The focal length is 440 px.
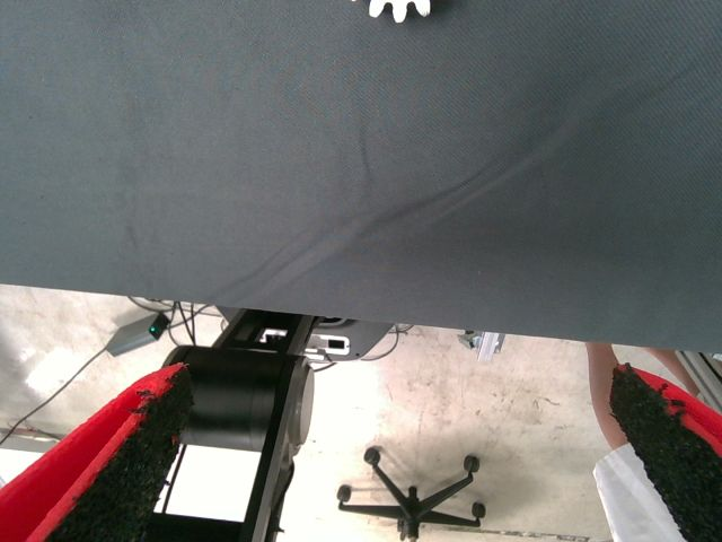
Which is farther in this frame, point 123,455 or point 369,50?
point 369,50

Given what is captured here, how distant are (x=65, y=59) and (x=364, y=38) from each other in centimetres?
12.2

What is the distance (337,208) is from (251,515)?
0.349m

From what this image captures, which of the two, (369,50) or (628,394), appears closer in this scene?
(628,394)

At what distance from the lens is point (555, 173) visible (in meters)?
0.186

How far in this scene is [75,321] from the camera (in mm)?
1524

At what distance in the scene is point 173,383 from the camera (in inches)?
3.39

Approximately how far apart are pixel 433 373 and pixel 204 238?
1.460 m

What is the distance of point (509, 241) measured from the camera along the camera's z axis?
0.682ft

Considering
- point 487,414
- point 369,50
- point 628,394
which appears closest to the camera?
point 628,394

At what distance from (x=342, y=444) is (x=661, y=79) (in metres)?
1.946

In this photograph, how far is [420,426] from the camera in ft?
5.879

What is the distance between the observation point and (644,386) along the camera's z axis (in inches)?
3.30

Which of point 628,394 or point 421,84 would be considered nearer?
point 628,394

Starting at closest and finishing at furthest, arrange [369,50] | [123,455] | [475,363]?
[123,455]
[369,50]
[475,363]

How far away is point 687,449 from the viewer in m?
0.072

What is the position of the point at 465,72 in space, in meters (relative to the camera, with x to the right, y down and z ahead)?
(0.039, -0.079, 0.166)

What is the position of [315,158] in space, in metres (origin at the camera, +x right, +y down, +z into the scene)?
(-0.021, -0.053, 0.192)

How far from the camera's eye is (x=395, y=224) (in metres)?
0.208

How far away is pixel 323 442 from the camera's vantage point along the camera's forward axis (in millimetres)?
1921

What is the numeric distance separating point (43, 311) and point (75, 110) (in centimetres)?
166.7

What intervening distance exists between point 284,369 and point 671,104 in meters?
0.449

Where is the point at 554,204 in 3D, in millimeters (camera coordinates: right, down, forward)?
(86, -34, 195)
